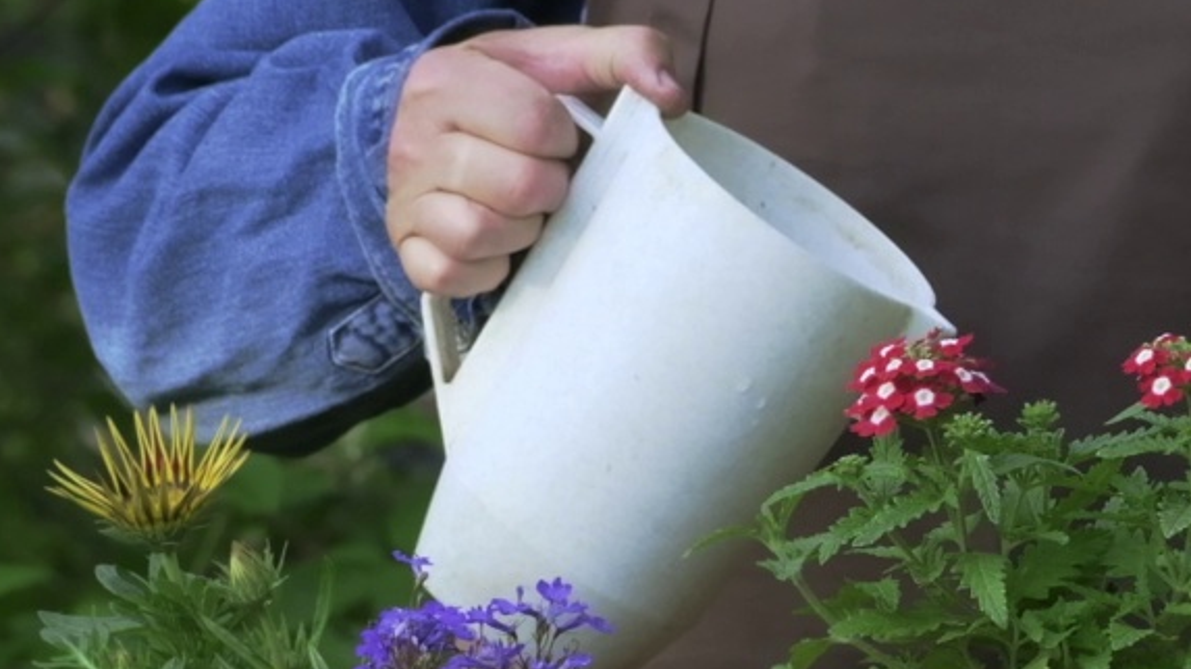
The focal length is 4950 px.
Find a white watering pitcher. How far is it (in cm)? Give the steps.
Location: (653, 379)
Endpoints: (479, 603), (792, 167)
Size in the image = √((792 - 479)² + (603 - 167)²) = 537 px
True size ≈ 19.7 cm
Depth = focal length × true size / size in the image = 4950 × 19.7 / 537 = 181.6 cm
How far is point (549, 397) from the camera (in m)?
1.815
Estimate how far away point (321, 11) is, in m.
2.063
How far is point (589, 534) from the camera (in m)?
1.816
